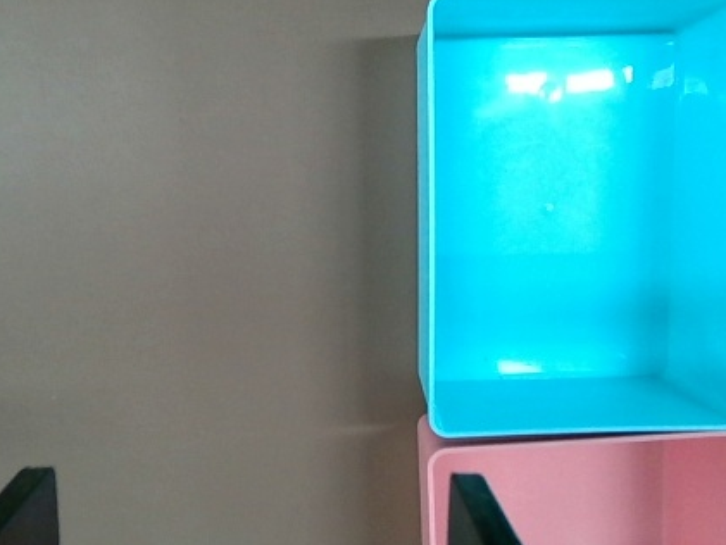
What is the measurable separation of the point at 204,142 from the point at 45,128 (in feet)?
0.45

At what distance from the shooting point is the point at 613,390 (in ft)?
1.92

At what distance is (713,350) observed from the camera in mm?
553

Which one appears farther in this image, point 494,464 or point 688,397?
point 494,464

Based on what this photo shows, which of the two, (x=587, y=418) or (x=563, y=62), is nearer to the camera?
(x=587, y=418)

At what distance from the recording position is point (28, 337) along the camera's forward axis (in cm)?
56.6

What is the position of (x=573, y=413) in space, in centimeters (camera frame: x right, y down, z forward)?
(16.2, 10.8, 53.8)

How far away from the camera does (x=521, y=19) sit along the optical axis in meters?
0.52

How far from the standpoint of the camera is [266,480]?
60.4 centimetres

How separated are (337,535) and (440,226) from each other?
295 millimetres

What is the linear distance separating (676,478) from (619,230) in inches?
8.80

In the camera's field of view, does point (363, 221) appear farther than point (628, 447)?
No

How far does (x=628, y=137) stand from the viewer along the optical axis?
586 mm

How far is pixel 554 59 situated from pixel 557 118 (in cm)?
4.9

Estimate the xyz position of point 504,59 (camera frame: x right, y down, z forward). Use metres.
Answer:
(0.118, -0.180, 0.567)

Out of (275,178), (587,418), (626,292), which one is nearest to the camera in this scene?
(587,418)

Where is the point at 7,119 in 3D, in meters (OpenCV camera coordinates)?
(-0.303, -0.130, 0.538)

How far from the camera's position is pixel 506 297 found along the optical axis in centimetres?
59.7

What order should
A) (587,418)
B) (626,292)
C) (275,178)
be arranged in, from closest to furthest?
(587,418) → (275,178) → (626,292)

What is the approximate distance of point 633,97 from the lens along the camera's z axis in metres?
0.58

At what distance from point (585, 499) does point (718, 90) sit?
1.195 feet

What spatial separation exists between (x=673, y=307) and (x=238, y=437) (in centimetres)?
39.7

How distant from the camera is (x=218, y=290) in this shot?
57.5 centimetres
